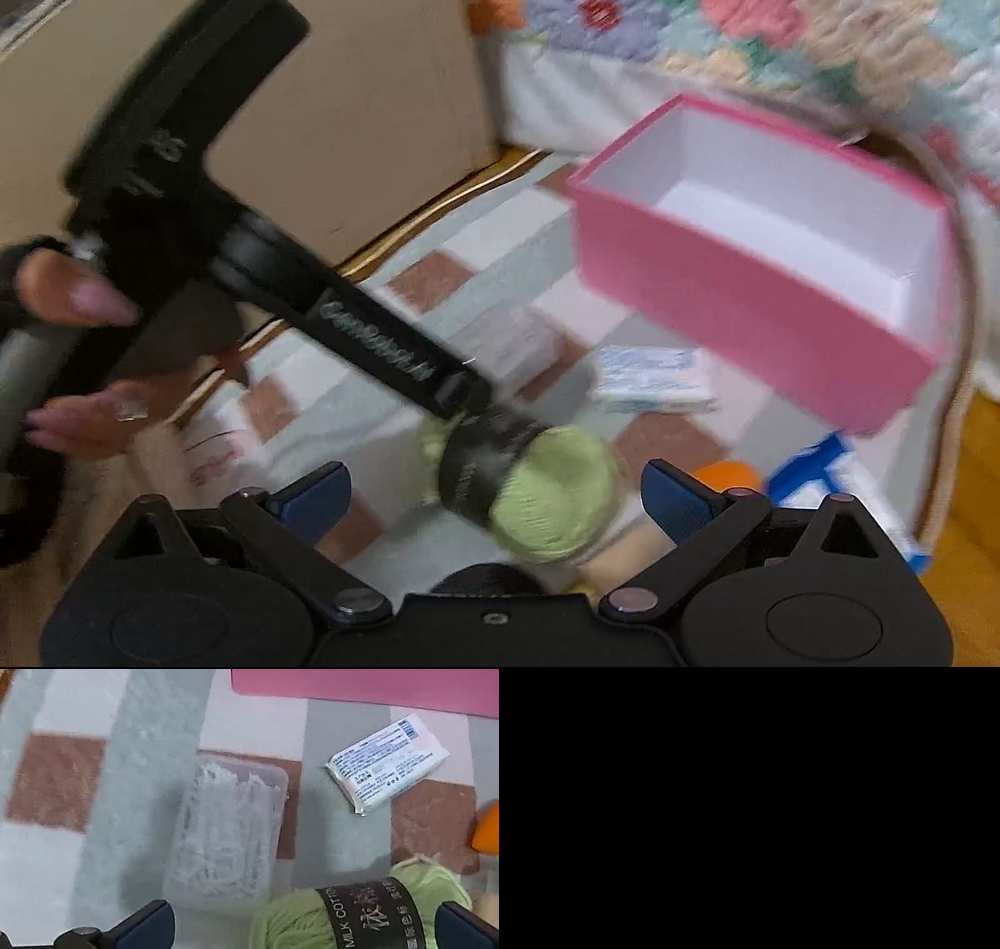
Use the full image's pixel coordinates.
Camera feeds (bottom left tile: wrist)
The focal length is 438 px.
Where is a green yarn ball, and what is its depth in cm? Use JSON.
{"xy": [355, 946], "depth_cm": 17.9}
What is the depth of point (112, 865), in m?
0.24
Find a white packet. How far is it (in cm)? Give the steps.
Pixel: (387, 765)
Opposite edges: (371, 734), (405, 790)
Size in pixels = √((405 − 371)² + (790 − 734)²) = 66 px
True size ≈ 4.2 cm
Distance = focal length × true size ÷ size in pixels = 438 × 4.2 ÷ 66 = 27.9 cm
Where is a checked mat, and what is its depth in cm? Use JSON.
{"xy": [92, 725], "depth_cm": 27.4}
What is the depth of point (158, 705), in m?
0.29
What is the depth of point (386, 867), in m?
0.27
